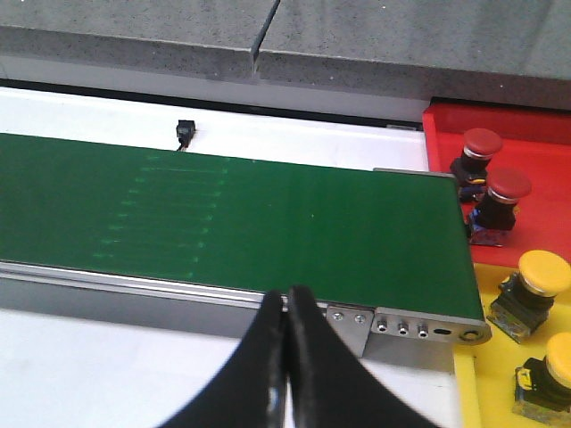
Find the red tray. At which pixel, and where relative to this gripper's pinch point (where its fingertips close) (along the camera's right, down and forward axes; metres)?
[526,133], offset (0.299, -0.119, 0.432)

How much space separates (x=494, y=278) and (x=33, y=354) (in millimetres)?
395

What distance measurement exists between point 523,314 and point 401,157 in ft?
0.79

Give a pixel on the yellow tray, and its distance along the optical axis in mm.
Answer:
(500, 366), 355 mm

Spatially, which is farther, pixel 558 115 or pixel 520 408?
pixel 558 115

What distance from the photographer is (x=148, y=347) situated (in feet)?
1.19

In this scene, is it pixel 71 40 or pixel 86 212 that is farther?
pixel 71 40

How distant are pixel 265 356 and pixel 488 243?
41.2 centimetres

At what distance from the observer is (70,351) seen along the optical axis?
361 millimetres

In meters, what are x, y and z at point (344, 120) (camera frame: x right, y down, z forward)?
(0.084, -0.112, 0.594)

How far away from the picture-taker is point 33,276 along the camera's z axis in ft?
1.12

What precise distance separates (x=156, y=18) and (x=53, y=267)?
37.7cm

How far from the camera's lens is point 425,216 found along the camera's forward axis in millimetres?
374

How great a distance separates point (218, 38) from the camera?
0.54 m

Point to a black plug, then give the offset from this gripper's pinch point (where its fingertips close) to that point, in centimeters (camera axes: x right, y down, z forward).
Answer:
(185, 131), offset (-12.4, -12.1, 42.8)

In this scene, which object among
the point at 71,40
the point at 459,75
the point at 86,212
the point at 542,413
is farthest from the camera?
the point at 71,40

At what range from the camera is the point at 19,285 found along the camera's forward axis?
35.1 cm

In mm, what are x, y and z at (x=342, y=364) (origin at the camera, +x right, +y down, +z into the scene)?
(10, 28, 77)

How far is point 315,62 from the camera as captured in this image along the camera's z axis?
522 mm

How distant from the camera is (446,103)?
0.54 metres
